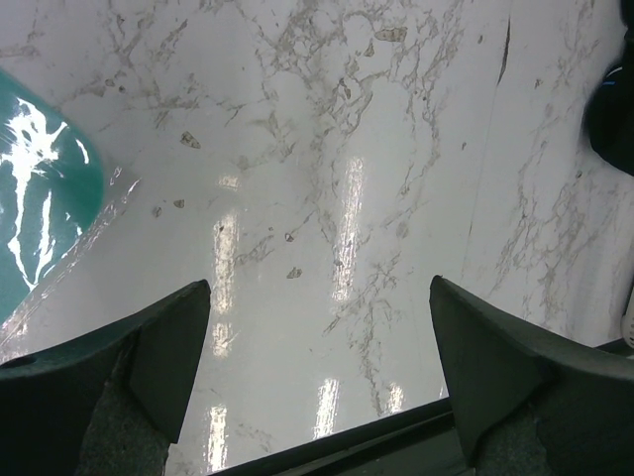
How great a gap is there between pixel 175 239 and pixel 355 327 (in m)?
0.149

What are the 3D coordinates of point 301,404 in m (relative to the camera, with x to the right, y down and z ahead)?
(-0.015, 0.121, 0.285)

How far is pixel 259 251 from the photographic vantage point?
0.239m

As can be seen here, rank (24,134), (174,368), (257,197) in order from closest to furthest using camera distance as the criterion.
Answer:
(174,368), (24,134), (257,197)

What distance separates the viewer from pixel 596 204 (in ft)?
1.451

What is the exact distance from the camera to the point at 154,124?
0.631 feet

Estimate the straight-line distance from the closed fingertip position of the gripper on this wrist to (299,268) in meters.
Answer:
0.108

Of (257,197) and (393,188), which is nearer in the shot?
(257,197)

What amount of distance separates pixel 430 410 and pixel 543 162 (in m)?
0.262

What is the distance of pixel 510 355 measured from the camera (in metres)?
0.086

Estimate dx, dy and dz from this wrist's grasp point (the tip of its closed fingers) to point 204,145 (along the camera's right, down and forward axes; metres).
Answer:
(-0.061, -0.069, 0.058)

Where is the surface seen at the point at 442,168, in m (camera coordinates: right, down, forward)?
(0.093, -0.056, 0.302)

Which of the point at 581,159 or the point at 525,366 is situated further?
the point at 581,159

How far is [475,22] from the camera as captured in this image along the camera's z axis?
0.284m

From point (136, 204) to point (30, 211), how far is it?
44mm

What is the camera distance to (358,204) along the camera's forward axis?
0.269 m

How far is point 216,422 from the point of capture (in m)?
0.252

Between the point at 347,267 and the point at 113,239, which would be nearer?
the point at 113,239

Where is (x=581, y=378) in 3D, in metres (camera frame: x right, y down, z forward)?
(0.042, 0.022, 0.062)

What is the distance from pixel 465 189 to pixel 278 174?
169 mm

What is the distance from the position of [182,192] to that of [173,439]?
0.129 meters

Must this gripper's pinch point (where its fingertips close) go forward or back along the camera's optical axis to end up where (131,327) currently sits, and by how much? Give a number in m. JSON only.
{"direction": "back", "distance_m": 0.054}

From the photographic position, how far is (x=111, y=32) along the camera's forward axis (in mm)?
175

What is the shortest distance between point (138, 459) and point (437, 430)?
1.186 ft

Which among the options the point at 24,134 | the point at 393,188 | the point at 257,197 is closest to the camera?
the point at 24,134

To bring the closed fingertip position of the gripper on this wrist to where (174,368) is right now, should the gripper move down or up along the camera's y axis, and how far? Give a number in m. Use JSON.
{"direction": "down", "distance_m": 0.019}

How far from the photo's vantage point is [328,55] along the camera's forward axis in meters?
0.231
